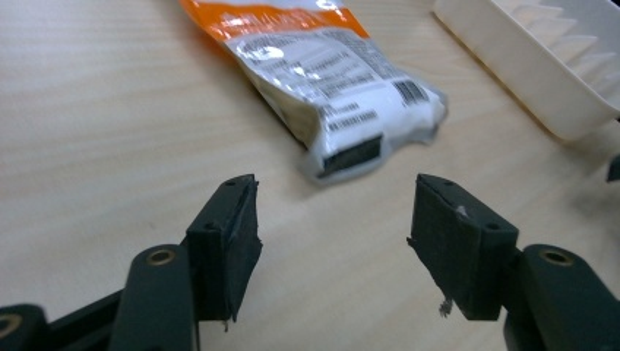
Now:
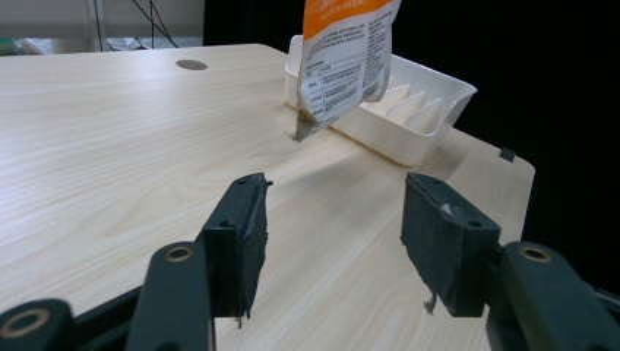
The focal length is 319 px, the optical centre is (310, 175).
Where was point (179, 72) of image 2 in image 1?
out of view
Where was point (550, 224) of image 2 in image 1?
out of view
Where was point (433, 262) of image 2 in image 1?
on the gripper
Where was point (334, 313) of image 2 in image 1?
hidden
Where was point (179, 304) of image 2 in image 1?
on the gripper
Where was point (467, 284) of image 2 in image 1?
on the gripper
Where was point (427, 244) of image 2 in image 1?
on the gripper
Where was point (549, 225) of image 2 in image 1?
out of view
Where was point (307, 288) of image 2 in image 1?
hidden
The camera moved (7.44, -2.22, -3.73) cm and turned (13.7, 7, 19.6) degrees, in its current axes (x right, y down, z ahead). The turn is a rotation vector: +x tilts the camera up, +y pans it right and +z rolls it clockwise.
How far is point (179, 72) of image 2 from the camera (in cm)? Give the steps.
Same point in image 1: out of view, so can't triangulate
Depth by eye ≈ 48.4 cm
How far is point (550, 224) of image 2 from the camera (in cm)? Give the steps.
Same point in image 1: out of view, so can't triangulate
Depth by eye ≈ 73.9 cm
